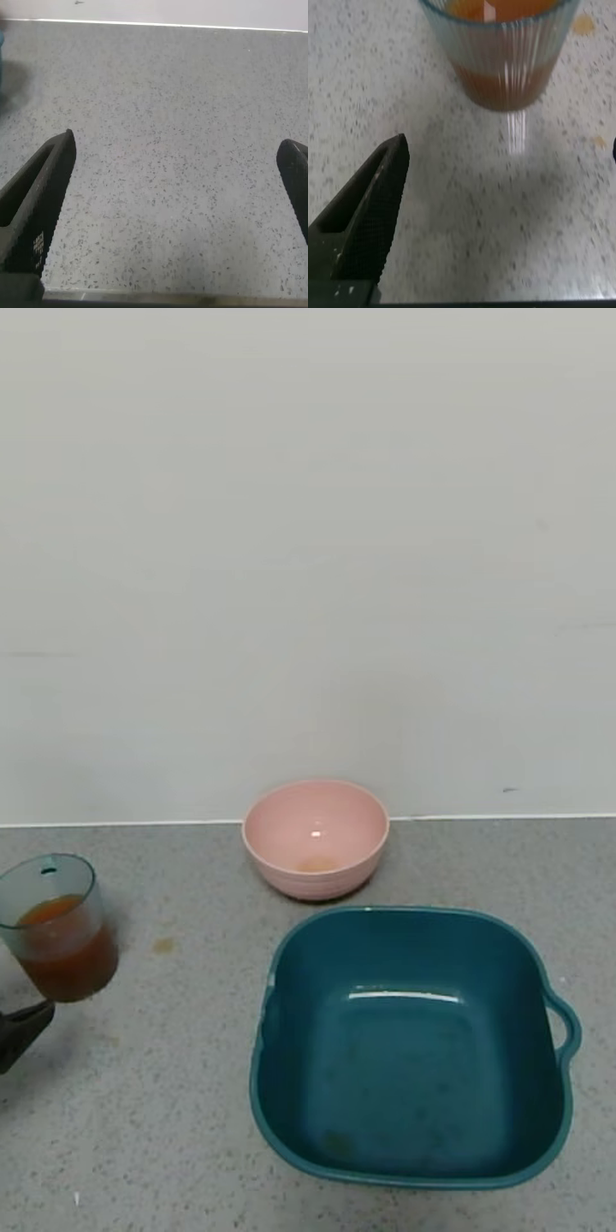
How far is the cup at (x=503, y=51) from me, looking through this camera? I need it in centimeters.
I'd estimate 12 centimeters.

How far is the spot at pixel (x=378, y=264) from me, looking through this camera? I need it in centimeters.
I'd estimate 9 centimeters.

How far is the spot at pixel (x=497, y=254) from me, looking through this camera? I need it in centimeters.
I'd estimate 19 centimeters.

How far is the spot at pixel (x=589, y=216) from me, looking through this camera? I need it in centimeters.
I'd estimate 18 centimeters.

How far is the spot at pixel (x=505, y=276) from me, looking through this camera? I need it in centimeters.
I'd estimate 18 centimeters.

How far is the spot at pixel (x=483, y=99) from me, looking through this camera? I need it in centimeters.
I'd estimate 19 centimeters.

